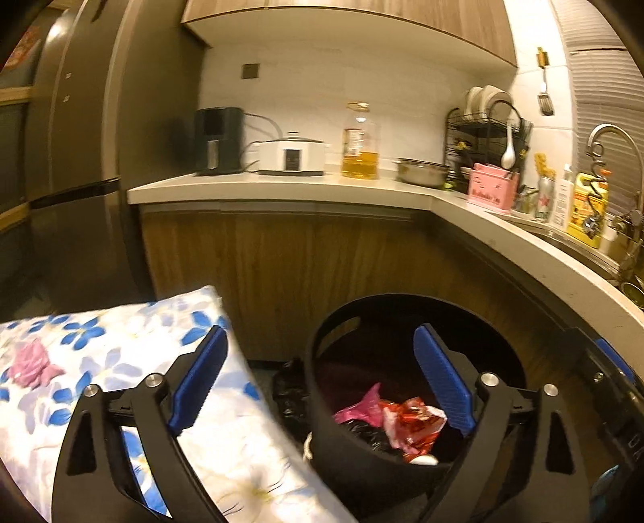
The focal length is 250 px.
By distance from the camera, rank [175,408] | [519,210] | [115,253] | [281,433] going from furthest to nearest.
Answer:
[519,210] > [115,253] > [281,433] > [175,408]

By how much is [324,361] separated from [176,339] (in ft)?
0.711

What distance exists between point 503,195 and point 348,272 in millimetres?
548

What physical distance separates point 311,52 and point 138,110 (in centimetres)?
86.7

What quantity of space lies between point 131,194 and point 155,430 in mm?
870

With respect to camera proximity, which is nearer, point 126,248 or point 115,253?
point 115,253

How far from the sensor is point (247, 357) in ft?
3.088

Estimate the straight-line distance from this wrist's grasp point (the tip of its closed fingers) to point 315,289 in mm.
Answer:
684

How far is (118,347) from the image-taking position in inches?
10.05

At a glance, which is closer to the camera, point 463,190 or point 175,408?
point 175,408

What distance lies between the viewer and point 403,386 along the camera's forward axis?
0.349 metres

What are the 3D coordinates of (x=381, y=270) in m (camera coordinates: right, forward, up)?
(0.199, 0.793, -0.024)

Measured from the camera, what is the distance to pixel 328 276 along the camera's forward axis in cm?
79.5

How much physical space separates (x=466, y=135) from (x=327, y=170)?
0.814 meters

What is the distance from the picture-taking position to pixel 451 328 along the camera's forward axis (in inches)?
11.33

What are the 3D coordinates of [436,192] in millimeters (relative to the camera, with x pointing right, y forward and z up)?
(420, 807, 255)

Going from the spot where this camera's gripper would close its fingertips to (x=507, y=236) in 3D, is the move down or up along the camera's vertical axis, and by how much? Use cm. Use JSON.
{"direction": "up", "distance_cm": 8.3}

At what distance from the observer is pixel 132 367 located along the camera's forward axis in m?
0.234

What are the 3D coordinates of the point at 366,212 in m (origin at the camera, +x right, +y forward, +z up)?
(0.137, 0.715, 0.149)

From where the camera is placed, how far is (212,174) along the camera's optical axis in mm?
904

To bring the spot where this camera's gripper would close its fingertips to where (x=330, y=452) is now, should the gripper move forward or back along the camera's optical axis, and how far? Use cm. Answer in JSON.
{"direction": "forward", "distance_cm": 3.6}

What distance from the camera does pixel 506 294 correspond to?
1.243ft

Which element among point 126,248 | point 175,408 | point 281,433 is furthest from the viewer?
point 126,248

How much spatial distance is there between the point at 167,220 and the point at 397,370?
77.4 cm

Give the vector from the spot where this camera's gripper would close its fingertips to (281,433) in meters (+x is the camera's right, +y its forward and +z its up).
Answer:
(-0.040, 0.083, -0.144)

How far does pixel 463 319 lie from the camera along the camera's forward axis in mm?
274

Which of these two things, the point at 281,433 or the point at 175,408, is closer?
the point at 175,408
